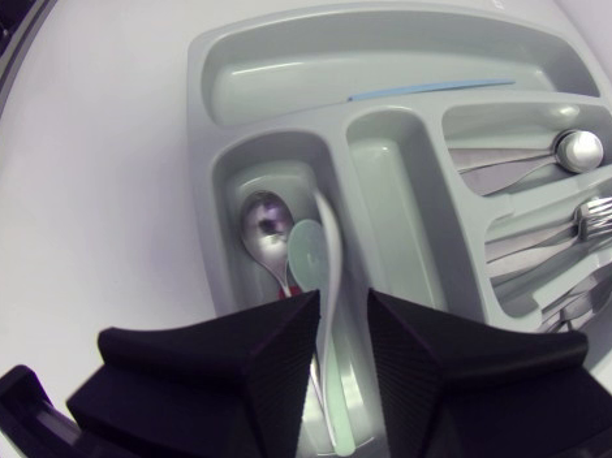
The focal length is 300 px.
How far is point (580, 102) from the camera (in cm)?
17.5
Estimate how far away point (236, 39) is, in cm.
15.1
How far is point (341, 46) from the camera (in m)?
0.18
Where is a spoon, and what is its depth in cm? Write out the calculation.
Location: (264, 212)
Edges: (244, 244), (287, 244)
Apparent size = 287 − 244 = 43 px
Real size ≈ 2.2 cm
Depth = focal length × real size ÷ apparent size = 300 × 2.2 ÷ 43 = 15.3 cm
